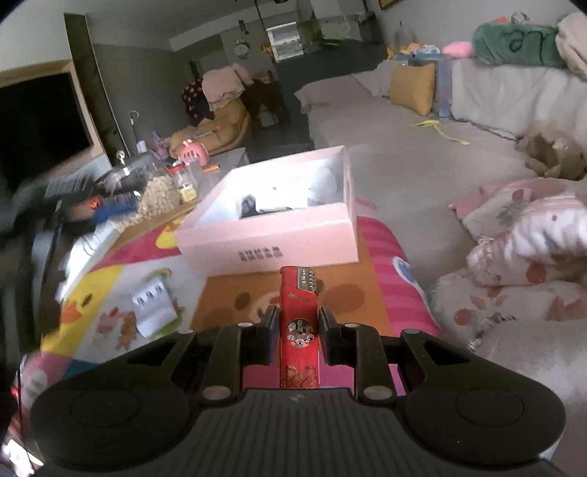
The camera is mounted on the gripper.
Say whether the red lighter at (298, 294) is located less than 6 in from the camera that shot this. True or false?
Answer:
True.
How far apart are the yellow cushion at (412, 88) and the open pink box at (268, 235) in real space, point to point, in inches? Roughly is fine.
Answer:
49
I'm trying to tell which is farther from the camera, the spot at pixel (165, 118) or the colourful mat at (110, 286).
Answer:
spot at pixel (165, 118)
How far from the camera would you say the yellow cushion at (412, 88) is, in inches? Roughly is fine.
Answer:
42
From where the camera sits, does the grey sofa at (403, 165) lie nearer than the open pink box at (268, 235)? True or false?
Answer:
False.
